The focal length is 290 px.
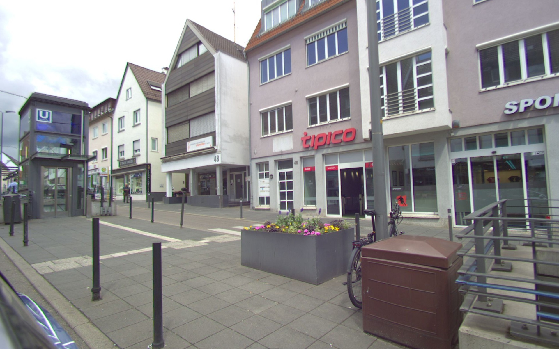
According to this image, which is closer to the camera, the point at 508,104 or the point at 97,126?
the point at 508,104

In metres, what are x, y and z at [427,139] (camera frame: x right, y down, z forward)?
(5.73, -1.24, 10.95)

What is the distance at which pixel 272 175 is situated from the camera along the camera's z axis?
16040 millimetres

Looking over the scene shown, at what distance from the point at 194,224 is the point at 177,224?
0.64 m

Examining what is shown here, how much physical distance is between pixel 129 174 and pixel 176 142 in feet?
26.9

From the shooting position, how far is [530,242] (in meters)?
7.87

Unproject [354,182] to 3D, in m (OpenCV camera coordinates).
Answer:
(5.27, 0.59, 19.26)

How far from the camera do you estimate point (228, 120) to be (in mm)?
19740

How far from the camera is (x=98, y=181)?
1321 inches

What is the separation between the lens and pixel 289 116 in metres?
17.9

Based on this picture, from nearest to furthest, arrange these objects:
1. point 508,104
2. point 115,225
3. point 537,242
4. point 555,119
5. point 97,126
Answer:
1. point 537,242
2. point 555,119
3. point 508,104
4. point 115,225
5. point 97,126

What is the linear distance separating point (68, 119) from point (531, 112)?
1959 cm

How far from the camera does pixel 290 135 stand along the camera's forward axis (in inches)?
601

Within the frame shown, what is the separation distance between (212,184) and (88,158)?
462 inches

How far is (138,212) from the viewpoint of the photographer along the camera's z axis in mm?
17368

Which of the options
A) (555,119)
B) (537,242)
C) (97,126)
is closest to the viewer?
(537,242)

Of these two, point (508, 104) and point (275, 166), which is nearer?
point (508, 104)

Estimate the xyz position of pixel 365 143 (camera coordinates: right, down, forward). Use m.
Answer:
(3.91, -1.24, 12.52)

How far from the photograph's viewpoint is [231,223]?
39.9 feet

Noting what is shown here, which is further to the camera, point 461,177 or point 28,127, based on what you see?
point 28,127

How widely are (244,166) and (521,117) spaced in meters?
15.7

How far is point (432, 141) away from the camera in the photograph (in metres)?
11.0

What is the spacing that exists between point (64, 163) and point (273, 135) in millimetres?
9752
